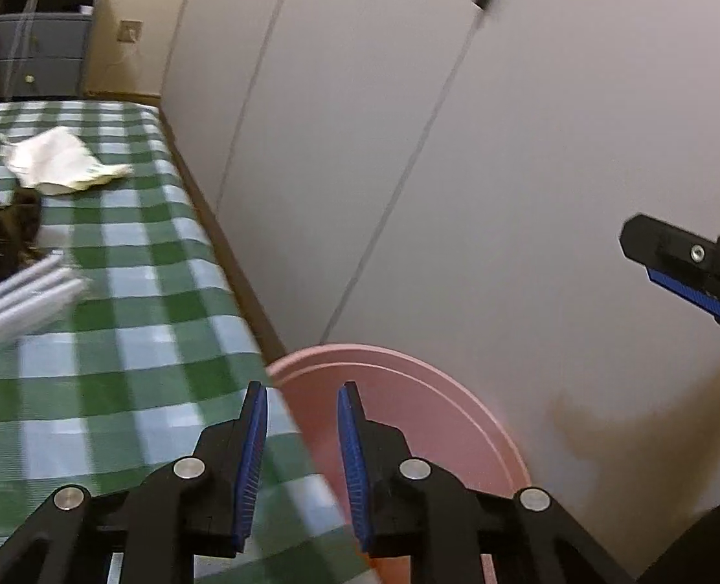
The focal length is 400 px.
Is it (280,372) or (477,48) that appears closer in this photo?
(280,372)

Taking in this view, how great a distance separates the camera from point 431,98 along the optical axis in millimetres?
362

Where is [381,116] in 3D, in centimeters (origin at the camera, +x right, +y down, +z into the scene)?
(2.8, -19.6, 41.8)

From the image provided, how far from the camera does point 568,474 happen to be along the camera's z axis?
277 mm

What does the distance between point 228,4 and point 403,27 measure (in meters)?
0.652

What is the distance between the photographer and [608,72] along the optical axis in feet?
0.741

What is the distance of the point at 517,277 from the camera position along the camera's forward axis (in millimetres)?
315

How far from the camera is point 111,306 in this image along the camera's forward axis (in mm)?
209

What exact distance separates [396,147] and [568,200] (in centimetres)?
19.8

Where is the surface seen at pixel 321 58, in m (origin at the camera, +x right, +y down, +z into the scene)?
(-0.045, -0.329, 0.491)

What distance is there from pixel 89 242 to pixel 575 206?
0.366 metres

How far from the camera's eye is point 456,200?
0.356 metres

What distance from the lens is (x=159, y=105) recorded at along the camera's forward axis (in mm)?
1295

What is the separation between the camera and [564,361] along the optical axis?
0.936 ft

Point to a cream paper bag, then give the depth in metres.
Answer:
[57, 169], 0.275 metres

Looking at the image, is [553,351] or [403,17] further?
[403,17]

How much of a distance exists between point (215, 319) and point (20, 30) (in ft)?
3.816

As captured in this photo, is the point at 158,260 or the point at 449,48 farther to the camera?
the point at 449,48
